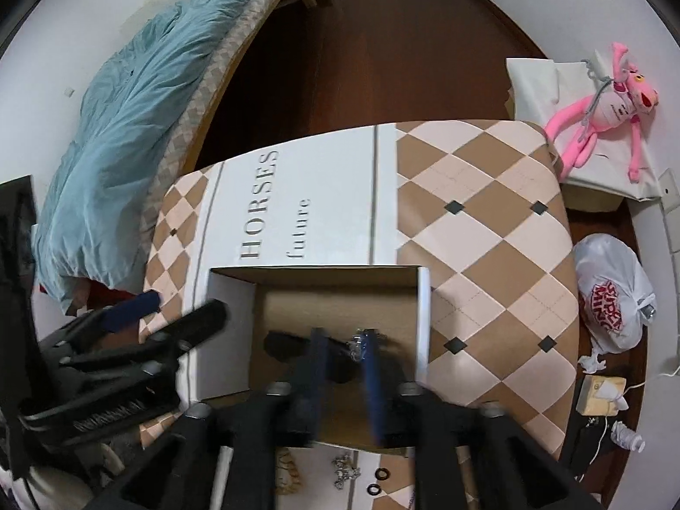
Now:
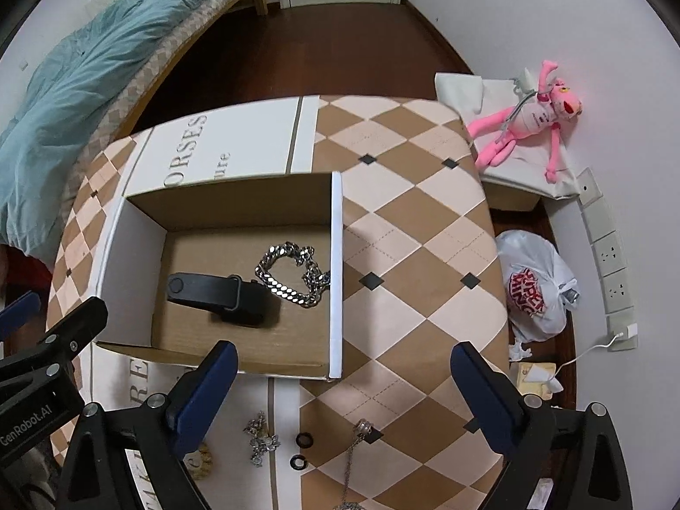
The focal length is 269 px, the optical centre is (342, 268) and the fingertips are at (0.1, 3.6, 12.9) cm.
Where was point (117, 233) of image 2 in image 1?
[207, 293]
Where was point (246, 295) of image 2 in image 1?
[336, 369]
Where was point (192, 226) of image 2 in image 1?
[280, 284]
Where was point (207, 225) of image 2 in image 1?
[295, 283]
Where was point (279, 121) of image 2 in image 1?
[356, 158]
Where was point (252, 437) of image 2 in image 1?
[338, 468]
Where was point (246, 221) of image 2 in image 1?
[334, 284]
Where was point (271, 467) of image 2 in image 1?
[350, 491]
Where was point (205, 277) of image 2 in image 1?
[296, 339]
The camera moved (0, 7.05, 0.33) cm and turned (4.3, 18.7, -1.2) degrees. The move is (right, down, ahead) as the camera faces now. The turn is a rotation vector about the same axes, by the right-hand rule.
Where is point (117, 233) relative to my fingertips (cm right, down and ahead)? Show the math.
Same point in image 1: (207, 293)
Lens distortion: too large to triangulate
Estimated depth ≈ 15.5 cm
Right of the camera ≈ -17.8 cm
Down from the camera ≈ -2.8 cm
From the fingertips = (right, down, depth) - fingertips = (-17.8, -2.8, 15.5) - (0.1, 3.6, 12.9) = (-17.9, -6.4, 2.6) cm
Is that point where the fingertips would close? no
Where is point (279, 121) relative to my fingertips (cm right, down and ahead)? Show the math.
Same point in image 1: (356, 158)
Lens distortion: too large to triangulate
Estimated depth ≈ 26.8 cm
Right of the camera ≈ -7.2 cm
Down from the camera ≈ -16.8 cm
From the fingertips = (right, down, depth) - fingertips = (-7.2, -16.8, 26.8) - (0.1, 3.6, 12.9) = (-7.3, -20.4, 13.9) cm
Is that point where the fingertips would close? no
